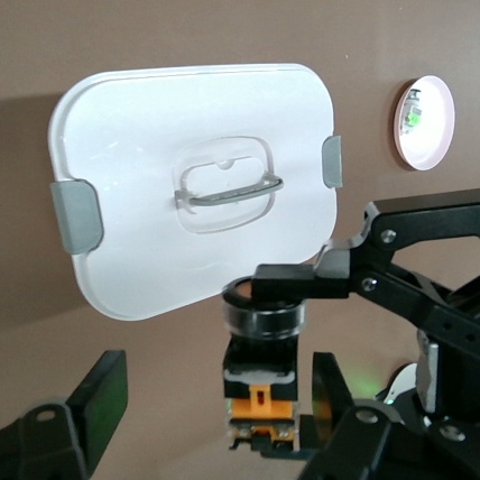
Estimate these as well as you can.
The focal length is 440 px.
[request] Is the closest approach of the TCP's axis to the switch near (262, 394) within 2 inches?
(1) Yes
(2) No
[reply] (1) Yes
